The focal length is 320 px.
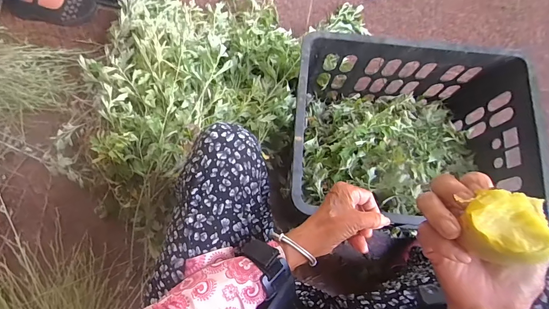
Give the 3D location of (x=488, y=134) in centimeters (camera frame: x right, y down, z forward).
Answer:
(46.5, -4.1, 74.1)

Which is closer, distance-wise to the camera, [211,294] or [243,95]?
[211,294]

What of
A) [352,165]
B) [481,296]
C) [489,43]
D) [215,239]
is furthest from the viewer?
[489,43]

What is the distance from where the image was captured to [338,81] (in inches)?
33.95

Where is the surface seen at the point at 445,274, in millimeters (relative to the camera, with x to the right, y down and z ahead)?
(131, 93, 251)

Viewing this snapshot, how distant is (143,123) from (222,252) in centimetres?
39.8

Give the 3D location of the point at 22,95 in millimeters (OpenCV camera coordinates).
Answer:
(-641, -149, 759)

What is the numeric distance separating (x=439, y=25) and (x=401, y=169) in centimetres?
60.4

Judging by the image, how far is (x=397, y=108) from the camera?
81.4cm

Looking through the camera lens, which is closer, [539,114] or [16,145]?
[539,114]

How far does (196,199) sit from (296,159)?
260mm

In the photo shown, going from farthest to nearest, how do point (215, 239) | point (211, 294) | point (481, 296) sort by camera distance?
point (215, 239), point (211, 294), point (481, 296)

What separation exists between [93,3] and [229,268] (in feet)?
3.184

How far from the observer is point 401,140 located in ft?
2.350

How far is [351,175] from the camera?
699 mm

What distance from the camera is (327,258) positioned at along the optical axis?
2.524 feet

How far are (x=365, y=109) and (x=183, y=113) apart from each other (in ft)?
1.445

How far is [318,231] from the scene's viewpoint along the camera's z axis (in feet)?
1.110

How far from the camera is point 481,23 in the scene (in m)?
1.039

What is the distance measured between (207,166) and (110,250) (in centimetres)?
52.2

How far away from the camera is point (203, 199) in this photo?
0.342m

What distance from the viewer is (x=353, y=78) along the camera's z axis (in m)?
0.772

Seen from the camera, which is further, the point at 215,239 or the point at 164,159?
the point at 164,159
